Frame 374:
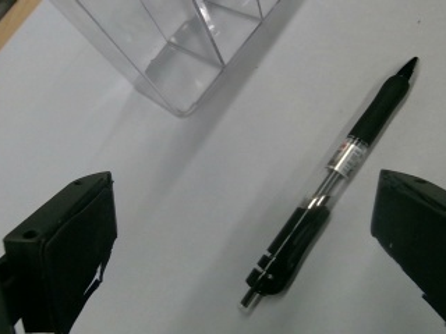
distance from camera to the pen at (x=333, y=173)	145 millimeters
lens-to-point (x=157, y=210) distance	176 millimeters
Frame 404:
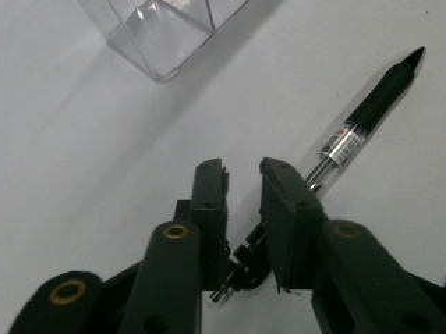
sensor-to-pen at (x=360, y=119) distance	131 millimeters
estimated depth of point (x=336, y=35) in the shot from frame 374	183 millimeters
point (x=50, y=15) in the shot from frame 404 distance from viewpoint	205 millimeters
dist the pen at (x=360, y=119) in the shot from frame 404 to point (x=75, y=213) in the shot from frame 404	141 millimeters
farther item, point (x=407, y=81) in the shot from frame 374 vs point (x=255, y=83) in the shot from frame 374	point (x=255, y=83) in the shot from frame 374
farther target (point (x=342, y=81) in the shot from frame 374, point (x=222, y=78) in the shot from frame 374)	point (x=222, y=78) in the shot from frame 374
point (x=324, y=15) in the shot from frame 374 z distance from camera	190 millimeters
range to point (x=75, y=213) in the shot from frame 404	148 millimeters
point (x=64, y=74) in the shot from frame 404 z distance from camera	183 millimeters
